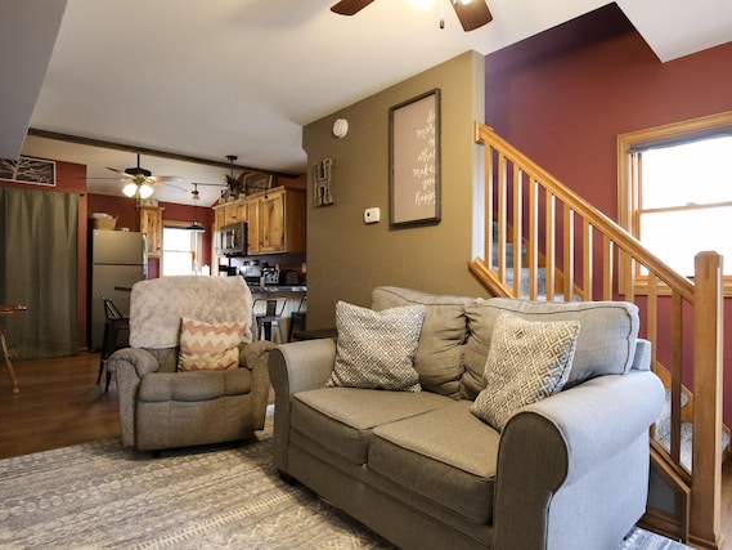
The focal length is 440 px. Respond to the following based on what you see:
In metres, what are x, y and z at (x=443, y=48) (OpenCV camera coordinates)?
(0.50, -1.47, 2.86)

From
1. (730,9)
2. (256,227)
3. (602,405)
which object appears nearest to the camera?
(602,405)

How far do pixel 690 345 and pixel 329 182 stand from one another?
9.80 ft

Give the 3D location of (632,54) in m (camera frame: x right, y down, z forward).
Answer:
(1.87, -1.55, 3.05)

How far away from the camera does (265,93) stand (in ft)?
11.9

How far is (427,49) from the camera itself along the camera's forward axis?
9.47 feet

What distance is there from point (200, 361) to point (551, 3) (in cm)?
293

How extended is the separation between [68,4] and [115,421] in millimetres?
2643

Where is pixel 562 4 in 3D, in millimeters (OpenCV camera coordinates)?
(1060, -1454, 2349)

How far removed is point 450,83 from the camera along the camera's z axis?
9.82ft

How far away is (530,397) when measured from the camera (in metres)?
1.61

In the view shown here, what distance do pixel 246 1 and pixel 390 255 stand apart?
6.22 feet

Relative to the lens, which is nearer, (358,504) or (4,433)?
(358,504)

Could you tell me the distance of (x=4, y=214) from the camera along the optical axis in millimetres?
5448

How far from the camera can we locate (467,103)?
2887mm

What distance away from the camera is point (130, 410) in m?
2.58

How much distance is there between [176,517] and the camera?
1.97 metres

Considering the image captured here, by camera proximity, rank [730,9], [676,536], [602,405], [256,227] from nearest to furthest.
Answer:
[602,405], [676,536], [730,9], [256,227]

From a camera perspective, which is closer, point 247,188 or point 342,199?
point 342,199

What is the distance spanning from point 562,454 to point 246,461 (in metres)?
1.93

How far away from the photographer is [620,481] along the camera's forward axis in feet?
5.29

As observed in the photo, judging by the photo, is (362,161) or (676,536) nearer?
(676,536)

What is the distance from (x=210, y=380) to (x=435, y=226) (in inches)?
69.7
